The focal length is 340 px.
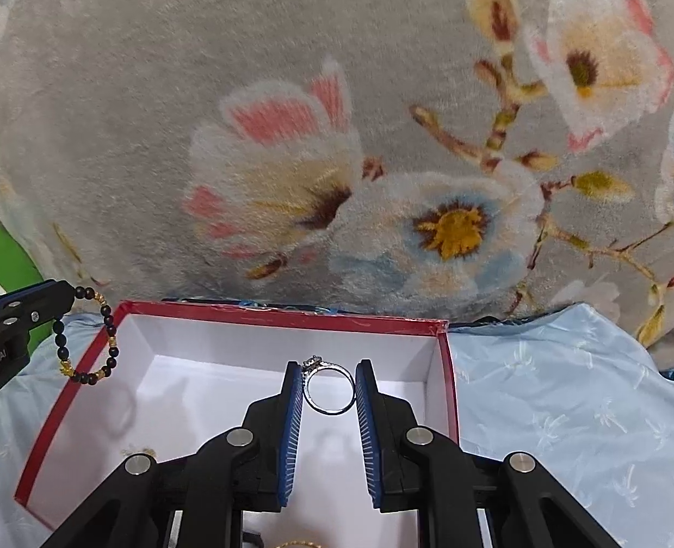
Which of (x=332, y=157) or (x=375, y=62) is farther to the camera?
(x=332, y=157)

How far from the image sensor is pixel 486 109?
0.727ft

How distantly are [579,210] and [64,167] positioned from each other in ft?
1.815

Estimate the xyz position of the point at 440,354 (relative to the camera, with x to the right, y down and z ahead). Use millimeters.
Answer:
(84, 64, 260)

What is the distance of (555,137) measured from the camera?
0.225 metres

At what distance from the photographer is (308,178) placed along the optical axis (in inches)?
11.12

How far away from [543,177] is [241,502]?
0.313 metres

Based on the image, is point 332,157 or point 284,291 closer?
point 332,157

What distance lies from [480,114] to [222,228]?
10.25 inches

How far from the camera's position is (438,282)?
0.347 meters

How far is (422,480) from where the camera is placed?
0.065 metres

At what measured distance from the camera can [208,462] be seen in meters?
0.066

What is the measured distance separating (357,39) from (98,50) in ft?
0.746

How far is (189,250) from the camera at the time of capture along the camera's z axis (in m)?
0.353

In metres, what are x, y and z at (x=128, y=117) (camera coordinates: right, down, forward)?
(-0.189, -0.146, 0.242)

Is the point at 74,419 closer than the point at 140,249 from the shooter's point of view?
Yes

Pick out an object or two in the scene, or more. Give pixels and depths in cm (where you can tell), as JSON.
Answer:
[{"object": "light blue sheet", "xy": [573, 414], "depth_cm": 26.7}, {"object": "silver ring", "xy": [328, 387]}]

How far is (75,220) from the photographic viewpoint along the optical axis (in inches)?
12.88
